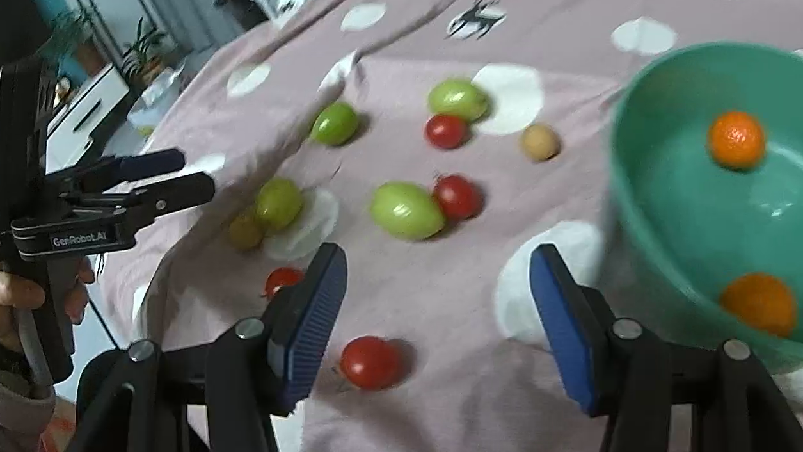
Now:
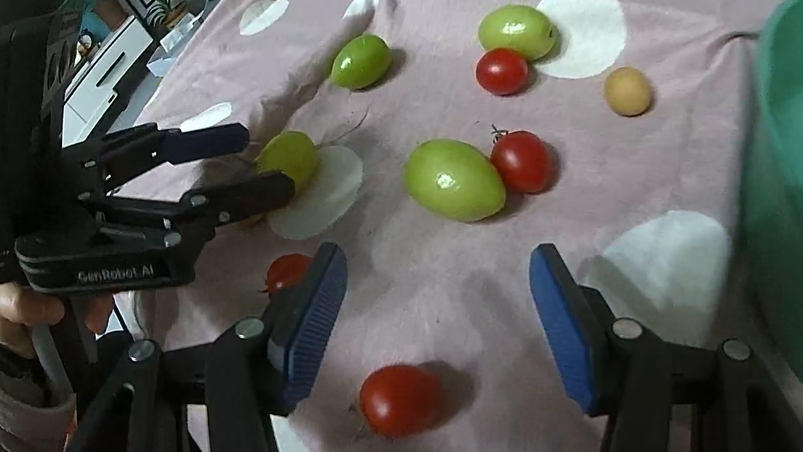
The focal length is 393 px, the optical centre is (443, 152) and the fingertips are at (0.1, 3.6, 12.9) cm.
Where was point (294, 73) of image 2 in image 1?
[282, 132]
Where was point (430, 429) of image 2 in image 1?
[393, 385]
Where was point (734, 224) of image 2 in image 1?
[607, 226]
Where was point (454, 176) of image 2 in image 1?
[406, 207]
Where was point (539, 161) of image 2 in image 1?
[469, 196]
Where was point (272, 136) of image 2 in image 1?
[264, 182]
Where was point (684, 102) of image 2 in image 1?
[581, 147]
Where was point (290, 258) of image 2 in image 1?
[285, 271]
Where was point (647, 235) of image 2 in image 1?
[542, 241]
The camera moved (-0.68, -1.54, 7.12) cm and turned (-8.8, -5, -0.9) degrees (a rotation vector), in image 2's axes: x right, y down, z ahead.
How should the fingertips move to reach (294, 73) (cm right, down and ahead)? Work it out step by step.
Match in image 1: (282, 132)
Lens distortion: too large to triangulate
Depth ≈ 27.2 cm
Right of the camera ≈ -11.0 cm
Down from the camera ≈ -5.9 cm
From the fingertips = (right, down, depth) - fingertips = (-11.0, -5.9, 27.2) - (0.1, 3.6, 12.9) = (-11.1, -9.5, 14.3) cm
Between the fingers? no
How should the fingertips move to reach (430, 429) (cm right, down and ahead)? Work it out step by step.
Match in image 1: (393, 385)
Lens distortion: too large to triangulate
Depth ≈ 12.8 cm
Right of the camera ≈ -0.5 cm
Down from the camera ≈ 11.0 cm
From the fingertips = (right, down, depth) - fingertips = (-0.5, 11.0, 12.8) - (0.1, 3.6, 12.9) = (-0.6, 7.4, -0.1) cm
Between the fingers? no
